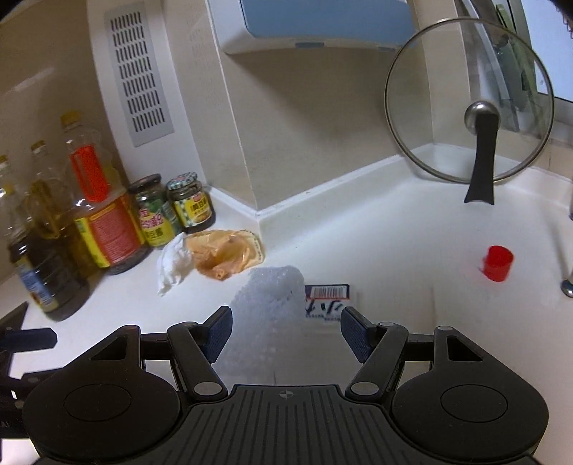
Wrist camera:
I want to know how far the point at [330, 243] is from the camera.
I'd estimate 35.3 centimeters.
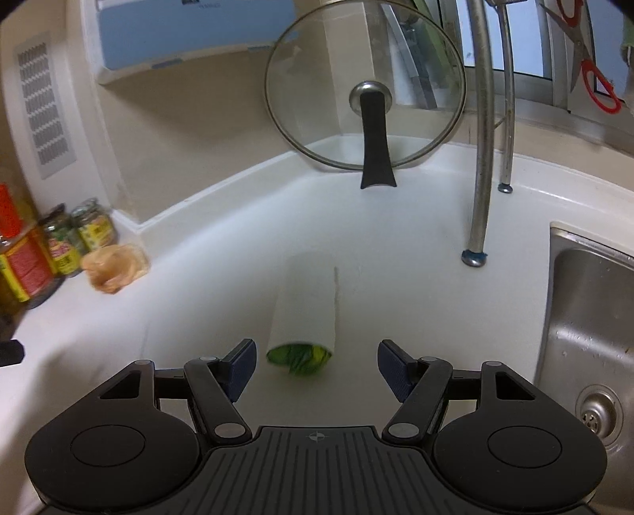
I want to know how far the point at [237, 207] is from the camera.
I'd estimate 45.3 centimeters.
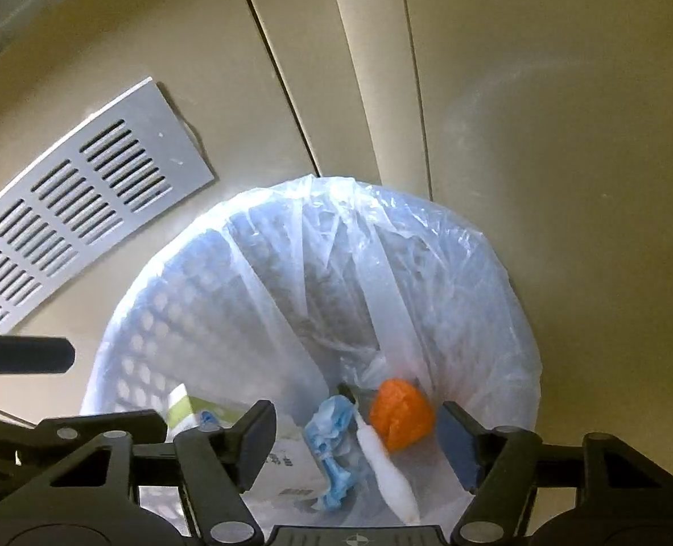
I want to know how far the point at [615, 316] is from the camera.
I'd estimate 11.9 centimeters.
